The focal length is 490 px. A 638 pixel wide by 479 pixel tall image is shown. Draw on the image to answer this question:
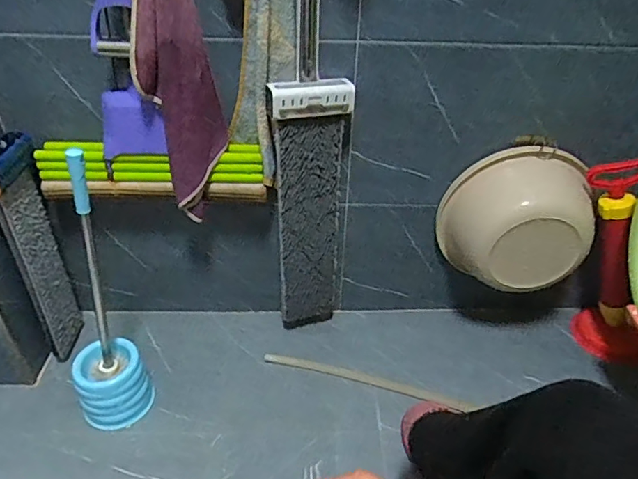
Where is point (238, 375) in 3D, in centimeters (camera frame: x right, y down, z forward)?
(-15.7, 26.6, 96.0)

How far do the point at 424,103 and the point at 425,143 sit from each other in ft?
0.26

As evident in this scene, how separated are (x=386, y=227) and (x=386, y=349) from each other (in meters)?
0.26

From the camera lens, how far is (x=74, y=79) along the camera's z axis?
0.79 meters

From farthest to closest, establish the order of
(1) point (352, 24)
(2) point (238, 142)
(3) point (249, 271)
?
(3) point (249, 271) > (2) point (238, 142) > (1) point (352, 24)

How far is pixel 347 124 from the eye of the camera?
2.667 feet

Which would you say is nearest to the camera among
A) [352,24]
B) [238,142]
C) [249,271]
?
[352,24]

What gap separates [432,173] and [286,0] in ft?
1.32

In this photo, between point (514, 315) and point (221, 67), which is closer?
point (221, 67)

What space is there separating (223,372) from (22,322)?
1.205 ft

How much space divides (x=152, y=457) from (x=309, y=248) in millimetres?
454

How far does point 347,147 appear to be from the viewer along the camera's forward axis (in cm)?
85.0

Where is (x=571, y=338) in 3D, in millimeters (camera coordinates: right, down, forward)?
(548, 214, 1065)

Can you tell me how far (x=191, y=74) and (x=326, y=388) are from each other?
0.61m

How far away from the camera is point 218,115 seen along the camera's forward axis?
0.79 meters

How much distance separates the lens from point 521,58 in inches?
32.03

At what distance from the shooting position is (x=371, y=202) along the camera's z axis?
935mm

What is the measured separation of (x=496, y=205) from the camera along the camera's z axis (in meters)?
0.91

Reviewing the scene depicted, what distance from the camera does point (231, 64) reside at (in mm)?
771

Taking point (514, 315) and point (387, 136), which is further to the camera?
point (514, 315)

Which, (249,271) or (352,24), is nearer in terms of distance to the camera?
(352,24)

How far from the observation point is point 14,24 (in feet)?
2.43

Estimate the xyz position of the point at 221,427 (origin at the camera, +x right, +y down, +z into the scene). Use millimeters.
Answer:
(-177, 340, 886)
